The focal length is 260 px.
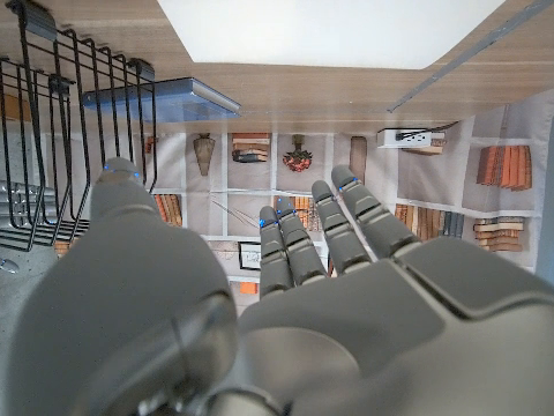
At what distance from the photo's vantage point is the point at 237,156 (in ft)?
2.905

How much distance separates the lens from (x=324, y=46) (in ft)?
0.965

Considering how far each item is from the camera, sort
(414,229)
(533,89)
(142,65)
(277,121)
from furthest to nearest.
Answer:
(414,229), (277,121), (533,89), (142,65)

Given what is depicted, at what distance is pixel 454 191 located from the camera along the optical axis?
0.821 m

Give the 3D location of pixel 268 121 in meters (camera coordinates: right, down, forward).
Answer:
(-0.023, -0.217, 0.711)

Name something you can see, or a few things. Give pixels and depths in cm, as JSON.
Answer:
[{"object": "pale sheet", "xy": [330, 29], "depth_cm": 26.3}]

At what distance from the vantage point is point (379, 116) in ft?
2.077

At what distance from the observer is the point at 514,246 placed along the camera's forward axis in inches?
30.90

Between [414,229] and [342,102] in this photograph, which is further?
[414,229]

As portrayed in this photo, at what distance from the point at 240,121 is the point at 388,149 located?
1.596ft

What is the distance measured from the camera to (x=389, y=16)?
0.240 metres

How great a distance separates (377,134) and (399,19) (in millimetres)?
625

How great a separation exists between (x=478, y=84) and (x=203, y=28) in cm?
42.5

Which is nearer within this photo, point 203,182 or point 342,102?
point 342,102

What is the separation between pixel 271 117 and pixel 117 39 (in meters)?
0.399

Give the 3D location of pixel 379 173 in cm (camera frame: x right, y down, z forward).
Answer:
(33.7, -10.2, 84.7)

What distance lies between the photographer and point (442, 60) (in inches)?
13.05

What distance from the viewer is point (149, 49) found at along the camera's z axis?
1.031 feet
